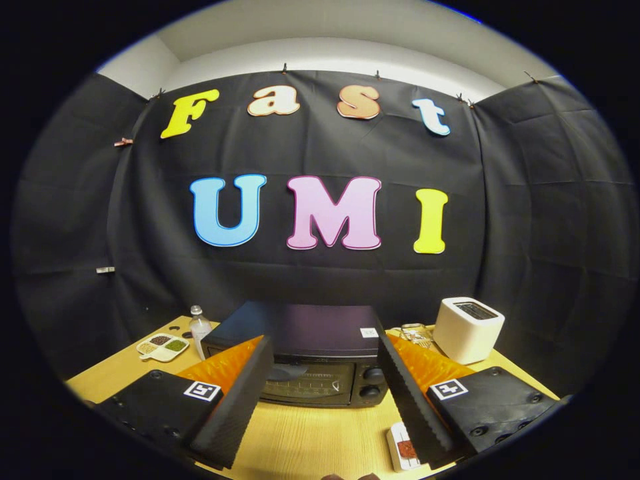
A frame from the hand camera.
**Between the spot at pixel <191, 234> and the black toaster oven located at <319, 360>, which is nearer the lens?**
black toaster oven located at <319, 360>

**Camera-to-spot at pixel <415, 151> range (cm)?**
83.5

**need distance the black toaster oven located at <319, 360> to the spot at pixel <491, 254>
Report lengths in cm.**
102.2

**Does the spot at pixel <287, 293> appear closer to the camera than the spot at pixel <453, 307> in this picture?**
No.

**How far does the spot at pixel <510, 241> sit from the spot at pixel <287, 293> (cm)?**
112.3

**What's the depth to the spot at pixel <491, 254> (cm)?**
83.0

